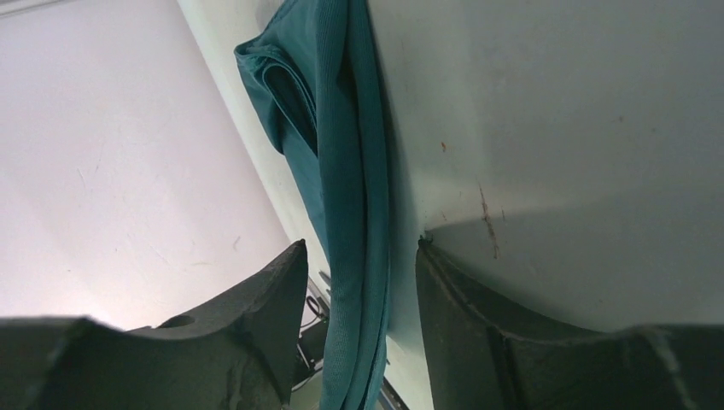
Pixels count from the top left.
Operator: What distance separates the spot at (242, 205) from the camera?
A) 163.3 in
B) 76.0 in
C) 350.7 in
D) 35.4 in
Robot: D)
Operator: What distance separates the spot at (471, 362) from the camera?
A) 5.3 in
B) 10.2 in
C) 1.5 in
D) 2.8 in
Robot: D)
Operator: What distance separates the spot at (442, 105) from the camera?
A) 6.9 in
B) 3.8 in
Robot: B)
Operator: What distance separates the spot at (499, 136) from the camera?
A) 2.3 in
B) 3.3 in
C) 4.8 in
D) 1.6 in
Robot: B)
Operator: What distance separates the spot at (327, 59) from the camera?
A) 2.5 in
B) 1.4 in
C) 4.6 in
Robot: C)
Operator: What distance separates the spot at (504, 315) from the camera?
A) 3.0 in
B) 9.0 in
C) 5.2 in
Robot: A)
